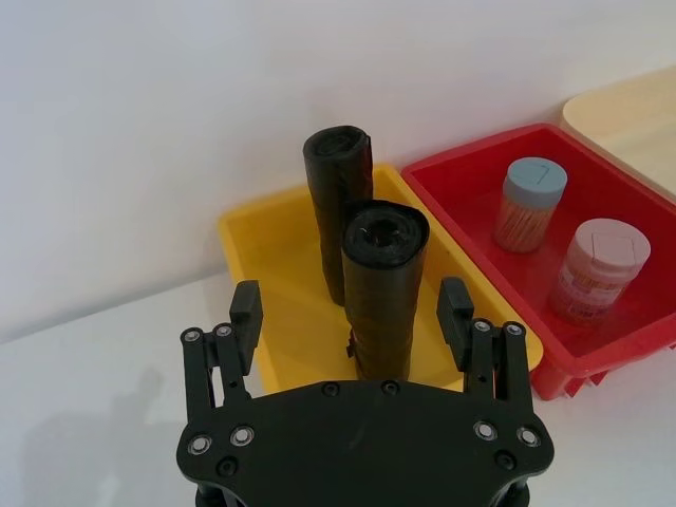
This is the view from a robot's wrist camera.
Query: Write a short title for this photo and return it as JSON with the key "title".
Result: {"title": "Gripper Reaching Toward Black Rolls in a Yellow Bin"}
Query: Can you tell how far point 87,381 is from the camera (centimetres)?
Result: From the viewpoint of this photo, point 87,381 is 35.3 cm away.
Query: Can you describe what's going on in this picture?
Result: A black two-fingered gripper is held open over a yellow bin with two black rolls standing in it. Beside it is a red bin with two small lidded containers, and part of a cream-coloured bin shows at the right edge.
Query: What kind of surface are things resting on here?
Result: They are resting on a plain white surface next to a white wall.
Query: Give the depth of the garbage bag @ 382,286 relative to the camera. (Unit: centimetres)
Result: The estimated depth of the garbage bag @ 382,286 from the camera is 21.9 cm.
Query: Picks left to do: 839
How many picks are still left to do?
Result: There are 839 picks left to do.
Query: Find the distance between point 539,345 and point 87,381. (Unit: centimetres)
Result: As the crow flies, point 539,345 to point 87,381 is 36.0 cm.
